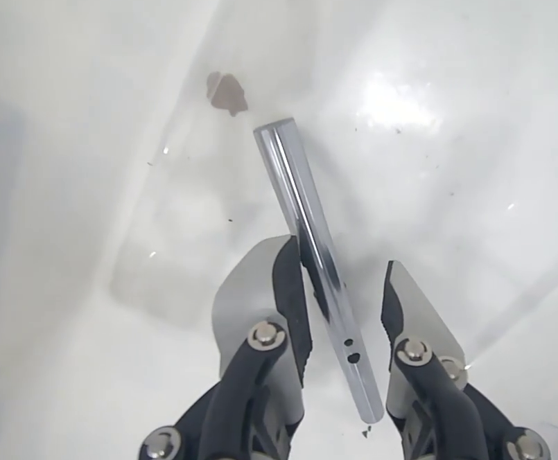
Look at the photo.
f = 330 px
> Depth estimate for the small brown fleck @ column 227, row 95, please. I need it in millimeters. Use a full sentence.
The small brown fleck @ column 227, row 95 has a depth from the camera of 113 mm.
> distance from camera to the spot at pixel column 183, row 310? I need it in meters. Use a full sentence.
The depth of the spot at pixel column 183, row 310 is 0.149 m.
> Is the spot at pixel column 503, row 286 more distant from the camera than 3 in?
Yes
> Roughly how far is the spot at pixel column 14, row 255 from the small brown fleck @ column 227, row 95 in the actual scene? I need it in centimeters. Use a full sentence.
The distance of the spot at pixel column 14, row 255 from the small brown fleck @ column 227, row 95 is about 10.9 cm.
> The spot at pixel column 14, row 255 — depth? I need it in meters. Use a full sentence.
From where the picture was taken, the spot at pixel column 14, row 255 is about 0.143 m away.
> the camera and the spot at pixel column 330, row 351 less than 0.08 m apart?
No
